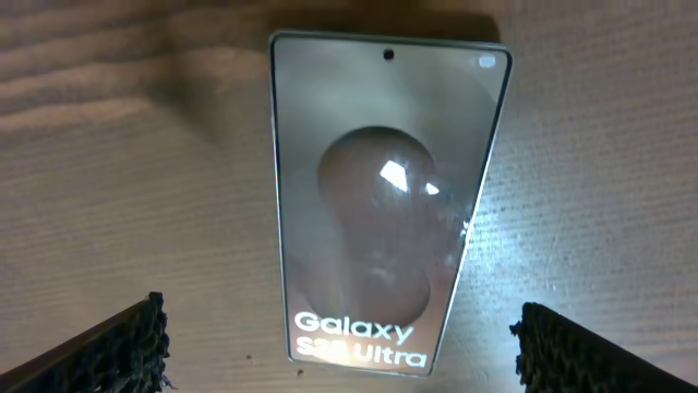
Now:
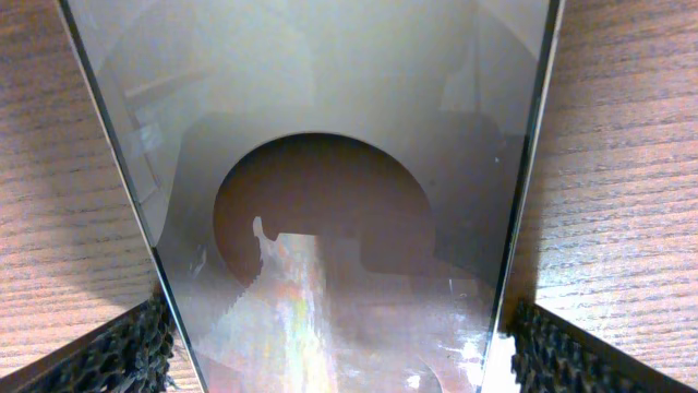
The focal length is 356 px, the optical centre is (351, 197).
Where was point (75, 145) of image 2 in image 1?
[244, 145]
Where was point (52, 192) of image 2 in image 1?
[227, 172]
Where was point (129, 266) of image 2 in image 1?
[264, 215]
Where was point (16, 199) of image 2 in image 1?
[207, 177]
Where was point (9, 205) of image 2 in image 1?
[202, 181]
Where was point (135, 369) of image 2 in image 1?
on the gripper
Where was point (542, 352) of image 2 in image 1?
on the gripper
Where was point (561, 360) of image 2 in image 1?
on the gripper
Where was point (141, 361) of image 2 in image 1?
on the gripper
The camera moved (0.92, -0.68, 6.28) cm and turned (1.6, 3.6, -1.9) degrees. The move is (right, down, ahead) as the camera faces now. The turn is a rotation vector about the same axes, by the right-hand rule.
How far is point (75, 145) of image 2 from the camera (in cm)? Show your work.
Same point in image 1: (244, 145)
Lens distortion: small
With the camera's turn undone = (244, 145) rotated by (-1.6, -3.6, 1.9) degrees = (221, 150)
Shift in x = 221 - 75 = 146 px
Pixels from centre = 221 - 351 = -130 px
Depth = (focal length × move right - pixels from centre × move ahead) / shift = (356 × 0.92 - (-130) × 6.28) / 146 = (327.52 - (-816.4)) / 146 = 1143.92 / 146 = 7.8 cm
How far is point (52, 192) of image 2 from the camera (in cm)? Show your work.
Same point in image 1: (227, 172)
Lens distortion: small
With the camera's turn undone = (227, 172) rotated by (-1.6, -3.6, 1.9) degrees = (202, 177)
Shift in x = 202 - 52 = 150 px
Pixels from centre = 202 - 351 = -149 px
Depth = (focal length × move right - pixels from centre × move ahead) / shift = (356 × 0.92 - (-149) × 6.28) / 150 = (327.52 - (-935.72)) / 150 = 1263.24 / 150 = 8.4 cm
